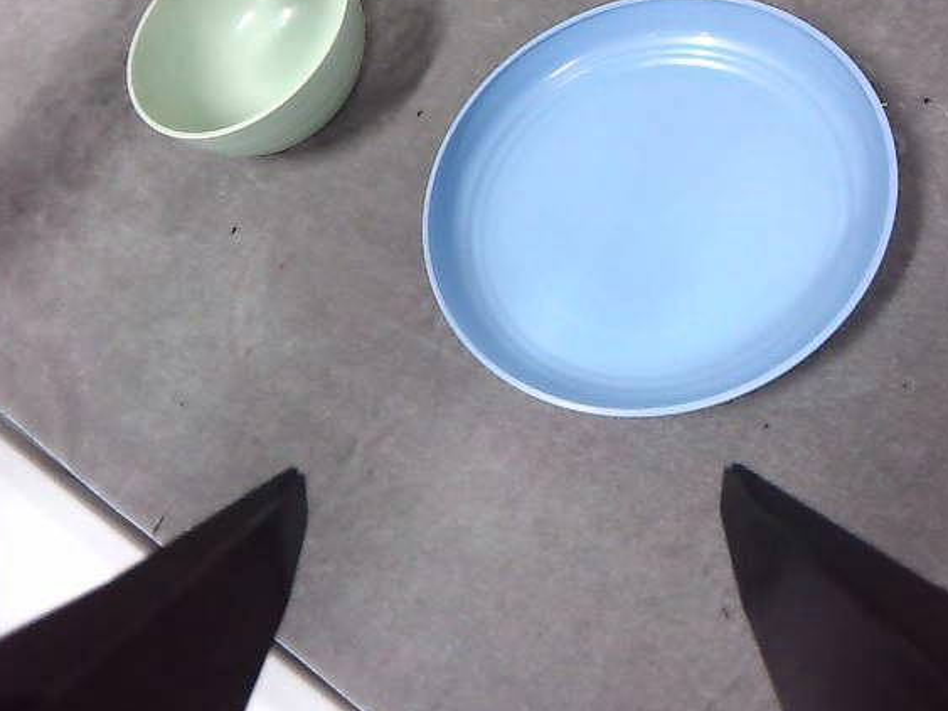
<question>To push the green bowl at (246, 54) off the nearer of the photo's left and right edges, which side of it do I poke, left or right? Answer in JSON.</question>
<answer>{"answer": "right"}</answer>
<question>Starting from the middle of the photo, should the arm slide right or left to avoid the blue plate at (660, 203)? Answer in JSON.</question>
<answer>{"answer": "left"}</answer>
